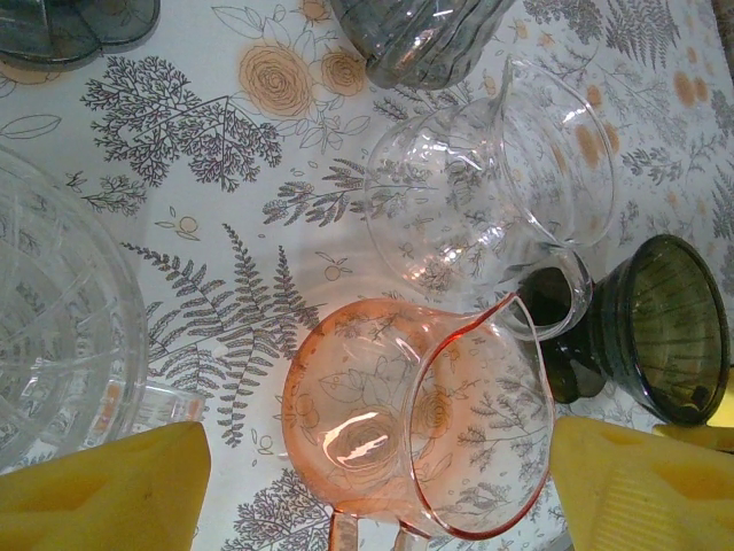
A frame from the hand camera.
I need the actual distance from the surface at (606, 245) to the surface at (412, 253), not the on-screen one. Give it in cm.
Estimated: 19.8 cm.
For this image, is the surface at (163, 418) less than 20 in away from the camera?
Yes.
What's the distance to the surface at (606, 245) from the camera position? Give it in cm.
The depth is 36.3 cm.
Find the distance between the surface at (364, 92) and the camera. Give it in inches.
10.2 in.
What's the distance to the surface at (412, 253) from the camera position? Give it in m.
The depth is 0.259 m.
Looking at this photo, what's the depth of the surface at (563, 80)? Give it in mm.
The depth is 364 mm.
